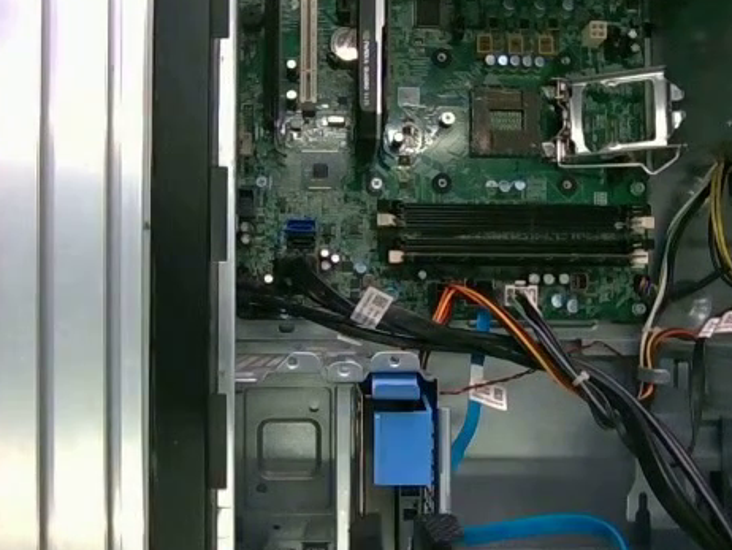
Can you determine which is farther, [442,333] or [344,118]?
[344,118]

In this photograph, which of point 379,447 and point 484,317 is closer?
point 379,447

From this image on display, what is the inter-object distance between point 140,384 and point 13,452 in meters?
0.085

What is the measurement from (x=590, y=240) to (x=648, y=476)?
0.467ft

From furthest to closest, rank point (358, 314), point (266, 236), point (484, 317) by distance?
point (266, 236) > point (484, 317) > point (358, 314)

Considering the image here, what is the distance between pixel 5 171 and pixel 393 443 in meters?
0.299

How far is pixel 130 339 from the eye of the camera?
373mm

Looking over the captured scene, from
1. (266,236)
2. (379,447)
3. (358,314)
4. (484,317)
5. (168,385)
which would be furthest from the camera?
(266,236)

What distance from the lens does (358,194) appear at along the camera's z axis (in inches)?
14.53

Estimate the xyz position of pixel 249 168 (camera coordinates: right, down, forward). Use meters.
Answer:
(-0.067, -0.061, 0.366)

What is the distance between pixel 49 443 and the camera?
0.367 m

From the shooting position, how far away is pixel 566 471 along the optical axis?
1.257 feet

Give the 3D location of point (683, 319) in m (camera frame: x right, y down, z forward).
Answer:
(0.194, 0.027, 0.384)

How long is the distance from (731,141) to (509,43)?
0.438ft

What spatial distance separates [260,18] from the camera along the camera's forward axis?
0.368 m

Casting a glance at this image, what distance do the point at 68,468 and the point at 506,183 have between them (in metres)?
0.308

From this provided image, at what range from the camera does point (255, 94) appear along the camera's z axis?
0.369 m

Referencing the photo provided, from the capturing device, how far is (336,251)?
0.364 meters

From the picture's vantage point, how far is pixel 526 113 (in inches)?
14.79

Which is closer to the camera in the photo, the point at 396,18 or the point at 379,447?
the point at 379,447

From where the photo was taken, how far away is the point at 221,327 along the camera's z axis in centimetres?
21.1

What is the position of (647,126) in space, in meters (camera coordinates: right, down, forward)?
(0.166, -0.088, 0.375)

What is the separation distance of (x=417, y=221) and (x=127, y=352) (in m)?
0.189
